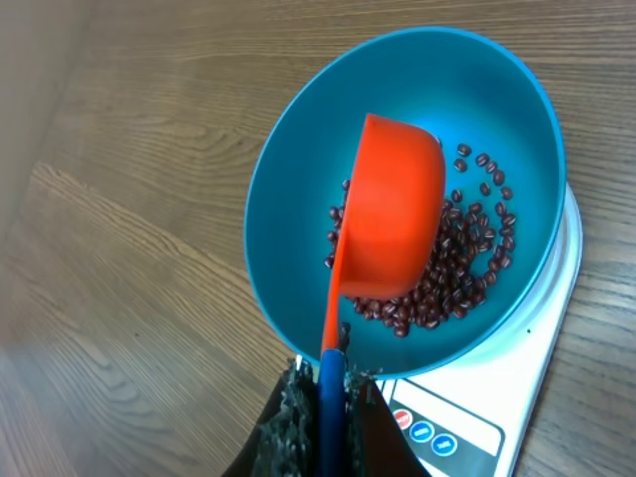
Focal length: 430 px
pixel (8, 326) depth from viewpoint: 70 centimeters
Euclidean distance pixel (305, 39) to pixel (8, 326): 65 centimeters
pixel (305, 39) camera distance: 42 centimeters
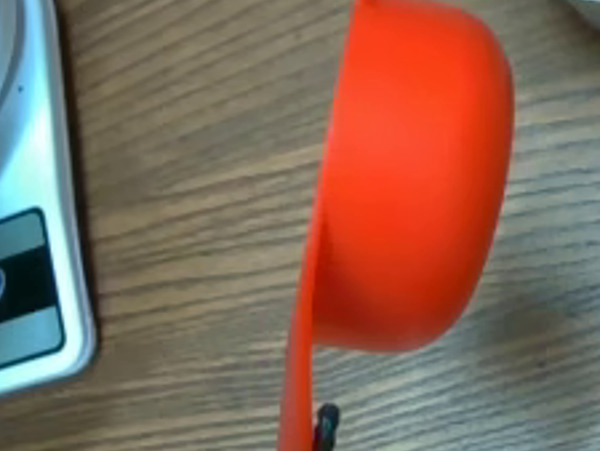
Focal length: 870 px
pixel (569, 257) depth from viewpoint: 27 centimeters
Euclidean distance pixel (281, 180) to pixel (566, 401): 13 centimeters
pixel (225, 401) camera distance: 30 centimeters
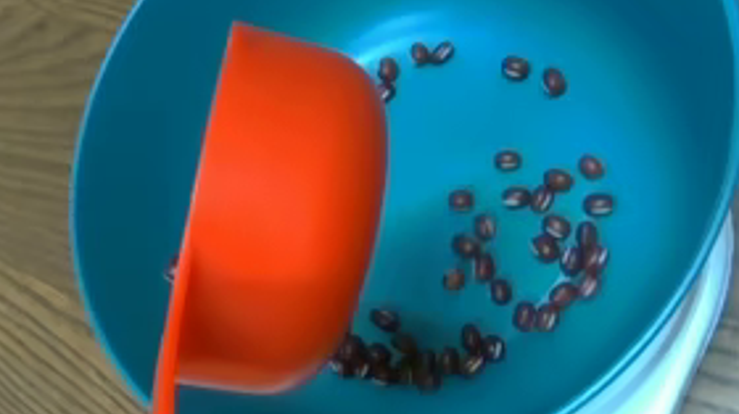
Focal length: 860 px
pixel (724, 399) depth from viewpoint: 26 centimeters
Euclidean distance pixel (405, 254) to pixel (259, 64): 13 centimeters
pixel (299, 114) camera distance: 14 centimeters
